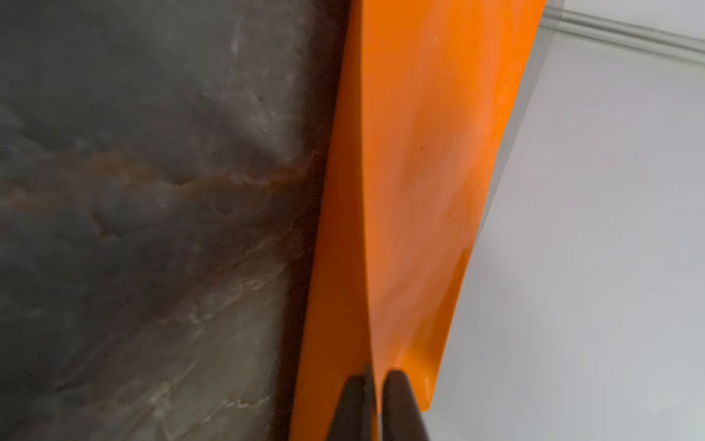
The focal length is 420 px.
<question>Are the camera and point (264, 57) separated by more than 100 millimetres?
(A) Yes (B) No</question>
<answer>(B) No</answer>
<question>Point (276, 140) is how far from the camera?
(A) 41 millimetres (B) 98 millimetres (C) 26 millimetres (D) 63 millimetres</question>
<answer>(B) 98 millimetres</answer>
<question>For this image, determine the depth of point (602, 217).
(A) 244 millimetres (B) 145 millimetres (C) 691 millimetres (D) 410 millimetres</question>
<answer>(C) 691 millimetres</answer>
<question>Give me the range from the camera to point (637, 287).
(A) 674 millimetres (B) 330 millimetres (C) 472 millimetres (D) 962 millimetres</question>
<answer>(A) 674 millimetres</answer>
<question>Which is at less depth: point (125, 412) or point (127, 197)?
(A) point (125, 412) (B) point (127, 197)</question>
<answer>(B) point (127, 197)</answer>
